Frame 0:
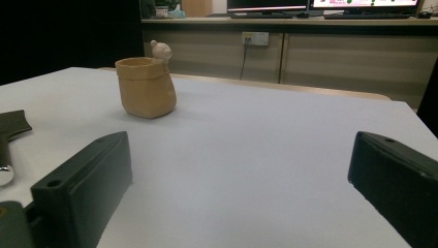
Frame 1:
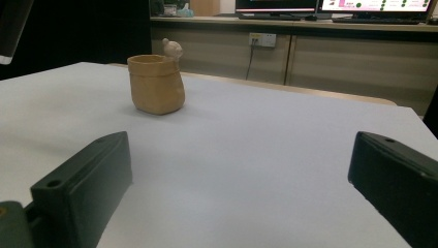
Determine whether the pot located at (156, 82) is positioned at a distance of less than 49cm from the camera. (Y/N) Y
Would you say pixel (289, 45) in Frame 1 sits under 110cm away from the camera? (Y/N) N
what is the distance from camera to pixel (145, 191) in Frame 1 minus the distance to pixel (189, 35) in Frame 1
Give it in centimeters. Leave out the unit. -142.4
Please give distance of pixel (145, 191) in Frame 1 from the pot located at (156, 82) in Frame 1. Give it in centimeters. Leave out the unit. 16.9
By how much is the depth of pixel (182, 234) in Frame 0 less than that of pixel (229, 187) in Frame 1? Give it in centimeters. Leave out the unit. 4.2
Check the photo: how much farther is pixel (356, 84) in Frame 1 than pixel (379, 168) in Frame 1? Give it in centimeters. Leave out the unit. 129.6
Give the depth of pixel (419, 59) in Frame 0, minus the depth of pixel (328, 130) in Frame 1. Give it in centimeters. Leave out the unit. 89.5
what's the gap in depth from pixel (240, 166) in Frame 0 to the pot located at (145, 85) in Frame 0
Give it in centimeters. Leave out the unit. 8.0
